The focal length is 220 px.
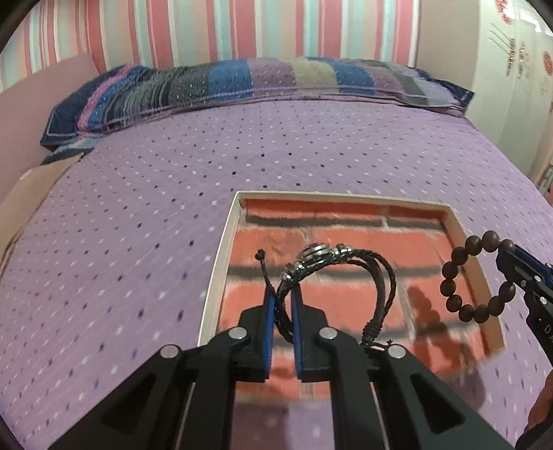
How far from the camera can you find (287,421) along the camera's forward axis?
0.139 metres

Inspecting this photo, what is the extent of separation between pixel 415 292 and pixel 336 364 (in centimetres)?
22.3

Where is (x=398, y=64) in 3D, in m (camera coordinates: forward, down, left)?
(1.070, -1.119, -0.828)

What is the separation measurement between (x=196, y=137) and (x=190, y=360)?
0.577 m

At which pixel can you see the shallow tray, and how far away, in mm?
(223,255), 239 mm

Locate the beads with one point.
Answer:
(473, 276)

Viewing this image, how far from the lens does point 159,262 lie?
26.4 centimetres

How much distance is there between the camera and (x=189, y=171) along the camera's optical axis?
410mm

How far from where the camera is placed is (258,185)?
1.192ft

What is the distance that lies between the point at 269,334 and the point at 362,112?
0.765m

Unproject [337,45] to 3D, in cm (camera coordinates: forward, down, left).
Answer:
(105.5, -115.4, -38.3)

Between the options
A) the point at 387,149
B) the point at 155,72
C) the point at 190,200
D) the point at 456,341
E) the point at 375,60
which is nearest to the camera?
the point at 456,341

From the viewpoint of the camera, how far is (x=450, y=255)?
0.253m

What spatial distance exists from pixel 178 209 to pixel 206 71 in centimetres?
73.4

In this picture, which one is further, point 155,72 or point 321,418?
point 155,72

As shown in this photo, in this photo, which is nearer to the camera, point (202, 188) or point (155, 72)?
point (202, 188)

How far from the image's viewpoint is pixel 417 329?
0.189 m

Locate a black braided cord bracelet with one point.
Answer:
(375, 280)

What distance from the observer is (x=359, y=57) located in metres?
1.103

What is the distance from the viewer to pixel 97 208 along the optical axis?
35.3 centimetres

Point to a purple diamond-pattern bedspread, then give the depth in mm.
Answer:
(143, 211), 338 mm

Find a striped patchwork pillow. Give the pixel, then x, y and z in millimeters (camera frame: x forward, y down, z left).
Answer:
(244,84), at (702, -518, 118)
